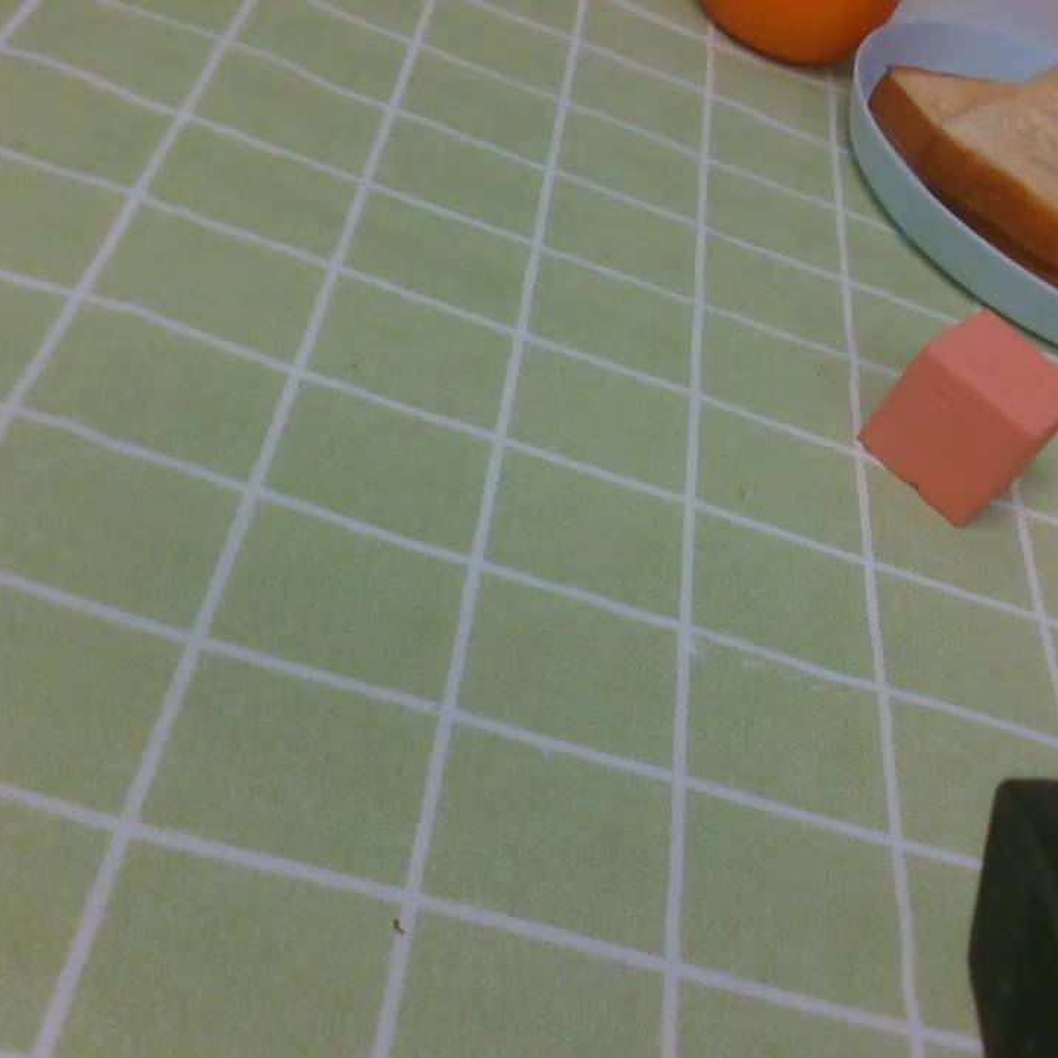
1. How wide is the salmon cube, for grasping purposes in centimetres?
4.7
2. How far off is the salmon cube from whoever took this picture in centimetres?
33.5
